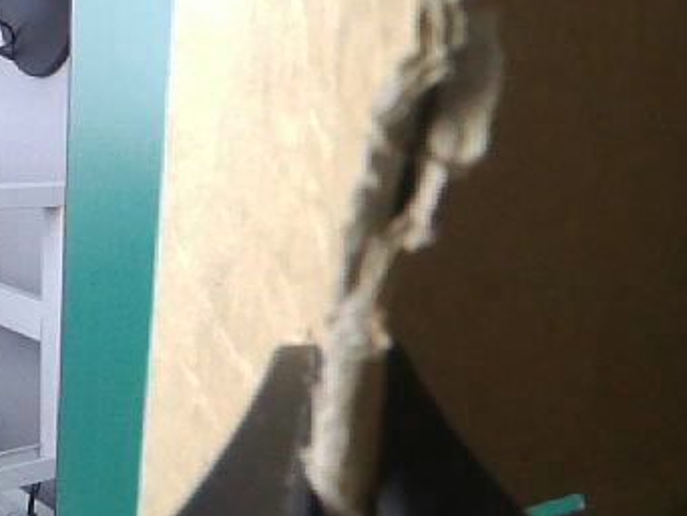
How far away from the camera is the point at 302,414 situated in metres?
0.10

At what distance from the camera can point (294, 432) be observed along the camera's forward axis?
96mm

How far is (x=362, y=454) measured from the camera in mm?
92

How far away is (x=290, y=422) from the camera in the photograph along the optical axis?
0.10 meters

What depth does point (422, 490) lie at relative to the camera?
0.09m

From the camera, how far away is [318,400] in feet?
0.33
